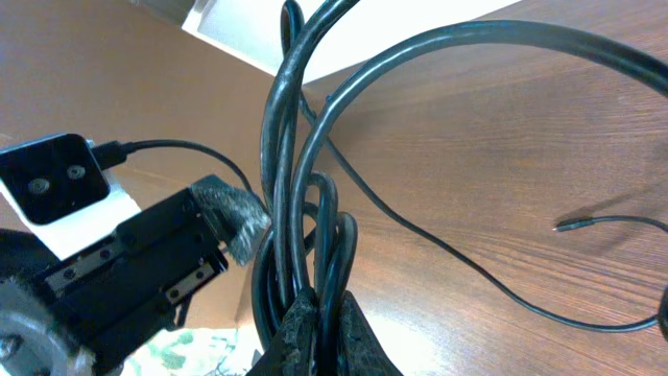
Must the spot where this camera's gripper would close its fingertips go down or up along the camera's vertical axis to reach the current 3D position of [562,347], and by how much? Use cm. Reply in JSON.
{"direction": "down", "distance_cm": 14.5}

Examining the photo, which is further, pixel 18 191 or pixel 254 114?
pixel 254 114

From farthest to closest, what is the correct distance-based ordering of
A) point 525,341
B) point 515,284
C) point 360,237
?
point 360,237 > point 515,284 > point 525,341

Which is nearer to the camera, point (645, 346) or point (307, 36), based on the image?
point (307, 36)

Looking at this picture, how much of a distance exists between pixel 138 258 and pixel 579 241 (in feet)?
1.468

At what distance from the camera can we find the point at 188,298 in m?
0.225

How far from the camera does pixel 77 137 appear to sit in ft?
0.649

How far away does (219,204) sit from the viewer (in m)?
0.218

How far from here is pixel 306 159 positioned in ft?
0.329

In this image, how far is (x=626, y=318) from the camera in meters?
0.341

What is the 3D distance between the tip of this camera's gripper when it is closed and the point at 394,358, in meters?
0.533

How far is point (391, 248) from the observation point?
62.6 cm

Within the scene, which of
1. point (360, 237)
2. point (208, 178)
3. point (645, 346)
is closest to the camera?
point (208, 178)

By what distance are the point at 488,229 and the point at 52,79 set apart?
3.240ft

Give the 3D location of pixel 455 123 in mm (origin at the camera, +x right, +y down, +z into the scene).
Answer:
(214, -108, 584)

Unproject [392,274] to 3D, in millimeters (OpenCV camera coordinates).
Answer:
(110, 157, 606)

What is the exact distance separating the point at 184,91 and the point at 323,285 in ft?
3.311

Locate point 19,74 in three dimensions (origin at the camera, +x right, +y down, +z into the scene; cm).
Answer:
(-70.6, -25.2, 76.0)

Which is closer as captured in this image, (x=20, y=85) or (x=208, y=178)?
(x=208, y=178)

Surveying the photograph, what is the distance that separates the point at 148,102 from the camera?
90.9 cm

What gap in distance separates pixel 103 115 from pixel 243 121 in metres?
0.368

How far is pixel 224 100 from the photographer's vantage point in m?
1.023

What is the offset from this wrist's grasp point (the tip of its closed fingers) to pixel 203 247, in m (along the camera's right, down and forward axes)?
(-0.088, 0.007, 0.138)

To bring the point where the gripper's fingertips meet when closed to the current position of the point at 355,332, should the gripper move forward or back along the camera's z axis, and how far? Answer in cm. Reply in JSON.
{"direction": "back", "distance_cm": 2.6}

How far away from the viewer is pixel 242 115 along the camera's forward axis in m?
1.057

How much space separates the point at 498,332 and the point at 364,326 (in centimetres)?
44.9

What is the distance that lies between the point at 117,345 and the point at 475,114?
552 millimetres
